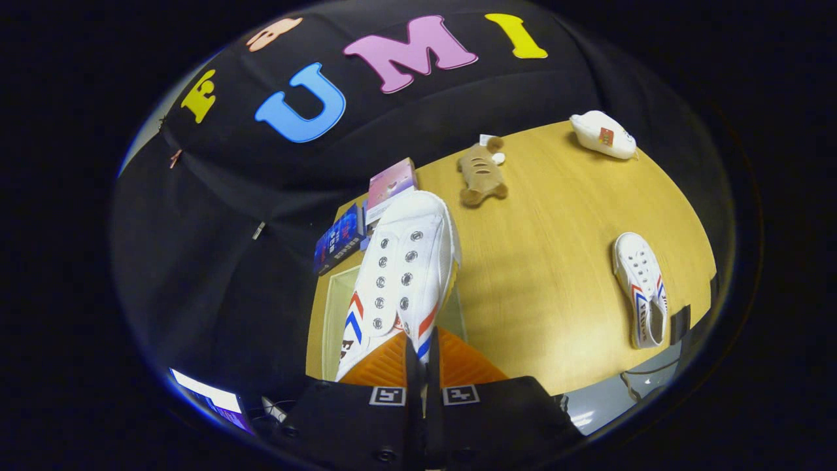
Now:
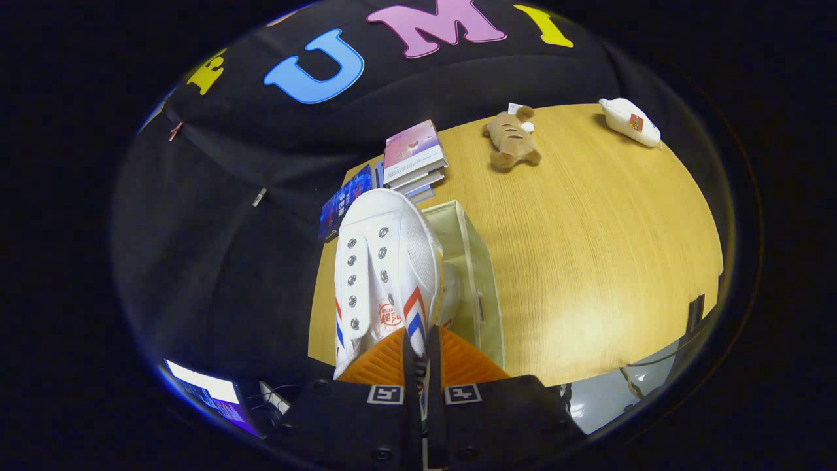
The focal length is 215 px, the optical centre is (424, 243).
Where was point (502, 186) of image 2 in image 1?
[472, 222]
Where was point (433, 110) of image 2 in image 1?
[409, 147]
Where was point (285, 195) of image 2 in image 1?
[282, 229]
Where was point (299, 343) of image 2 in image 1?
[297, 363]
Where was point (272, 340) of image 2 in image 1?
[274, 363]
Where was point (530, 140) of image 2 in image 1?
[498, 173]
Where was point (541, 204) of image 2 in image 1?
[506, 237]
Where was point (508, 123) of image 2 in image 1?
[478, 157]
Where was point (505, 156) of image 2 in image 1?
[472, 192]
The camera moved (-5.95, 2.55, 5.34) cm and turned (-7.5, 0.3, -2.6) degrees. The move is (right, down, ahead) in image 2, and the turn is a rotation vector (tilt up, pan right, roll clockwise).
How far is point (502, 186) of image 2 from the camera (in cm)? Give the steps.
In image 1: (472, 222)
Lens distortion: too large to triangulate
Depth by eye ≈ 44.7 cm
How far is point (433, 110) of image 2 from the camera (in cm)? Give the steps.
In image 1: (409, 147)
Lens distortion: too large to triangulate
Depth by eye ≈ 61.2 cm
